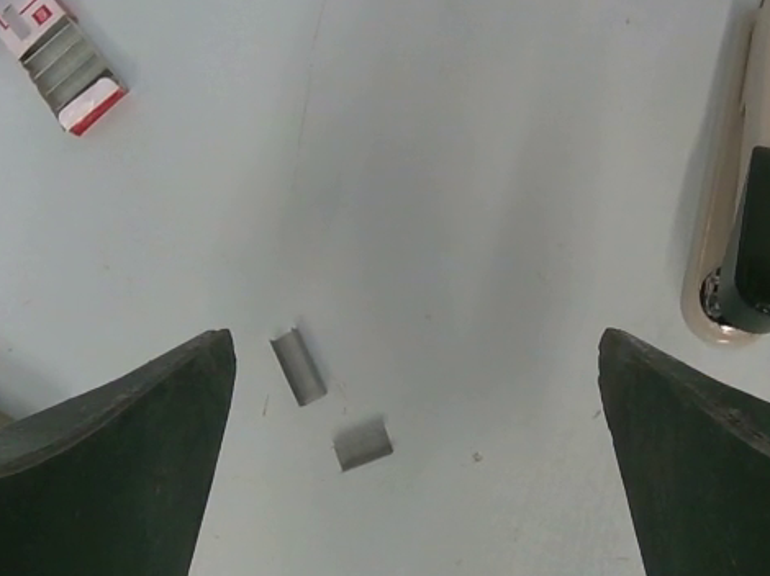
With respect to the gripper tips, the lateral displacement of the small box @ x=30, y=20 is 22.2 cm left.
The gripper's remaining advance to be level with the small box @ x=30, y=20 is 26.1 cm.
